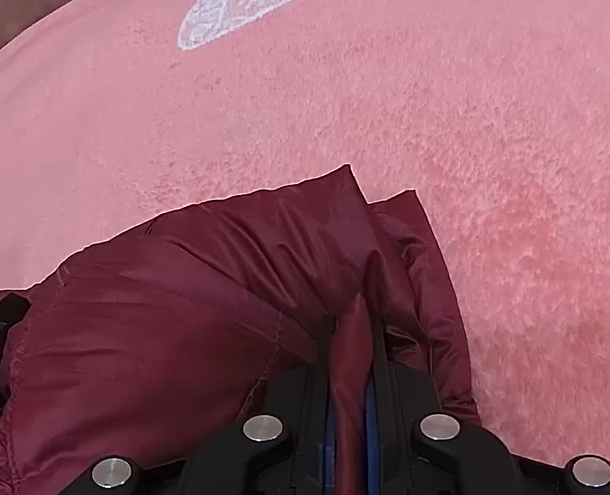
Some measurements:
Would you say pixel x=296, y=216 lies more than 90 mm from where the camera is? Answer: yes
Would you say pixel x=230, y=148 lies more than 100 mm from where the camera is? Answer: yes
Would you say pixel x=504, y=423 lies more than 200 mm from where the camera is? Answer: no
Would you say pixel x=193, y=492 lies more than 100 mm from where the camera is? Answer: no
Would you say pixel x=14, y=137 lies more than 500 mm from where the camera is? Answer: no
Would you say pixel x=353, y=91 lies more than 400 mm from where the camera is? Answer: no
Give me the range from the camera to pixel x=305, y=20. No need to be exact. Answer: From the look of it, pixel x=305, y=20 is 253 mm from the camera.
